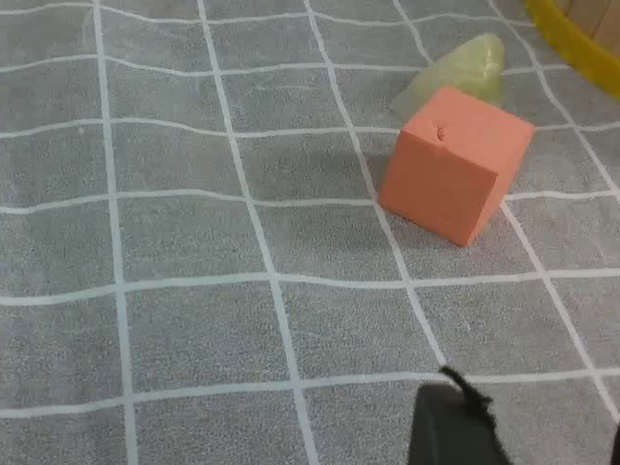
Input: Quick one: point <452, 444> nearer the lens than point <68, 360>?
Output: yes
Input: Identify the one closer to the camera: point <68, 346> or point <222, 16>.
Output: point <68, 346>
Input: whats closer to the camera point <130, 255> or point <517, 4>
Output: point <130, 255>
